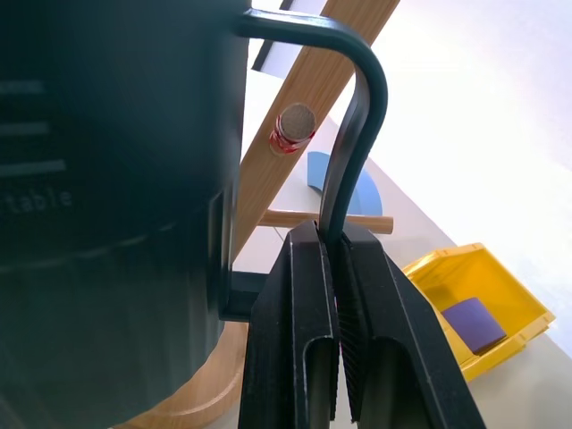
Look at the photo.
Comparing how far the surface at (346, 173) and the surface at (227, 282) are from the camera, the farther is the surface at (227, 282).
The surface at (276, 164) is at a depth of 145 mm.
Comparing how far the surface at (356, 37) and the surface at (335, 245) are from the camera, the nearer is the surface at (356, 37).
